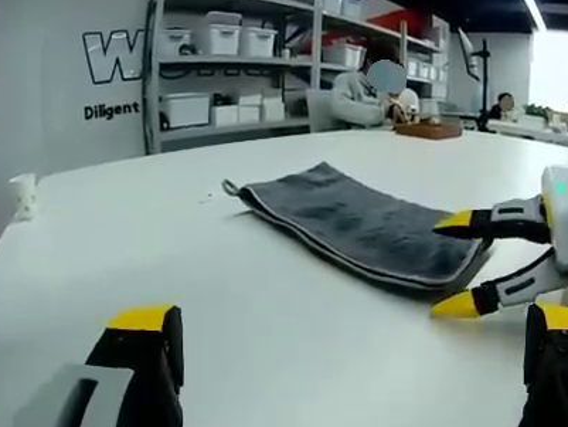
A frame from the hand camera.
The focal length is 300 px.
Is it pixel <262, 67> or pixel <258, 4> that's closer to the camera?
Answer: pixel <258, 4>
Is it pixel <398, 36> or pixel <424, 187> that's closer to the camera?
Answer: pixel <424, 187>
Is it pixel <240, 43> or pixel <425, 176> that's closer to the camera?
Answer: pixel <425, 176>
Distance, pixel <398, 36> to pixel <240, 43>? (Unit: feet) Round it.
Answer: 8 feet
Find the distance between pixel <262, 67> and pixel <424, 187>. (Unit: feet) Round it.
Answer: 9 feet
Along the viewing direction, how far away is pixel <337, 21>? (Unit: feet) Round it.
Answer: 9 feet
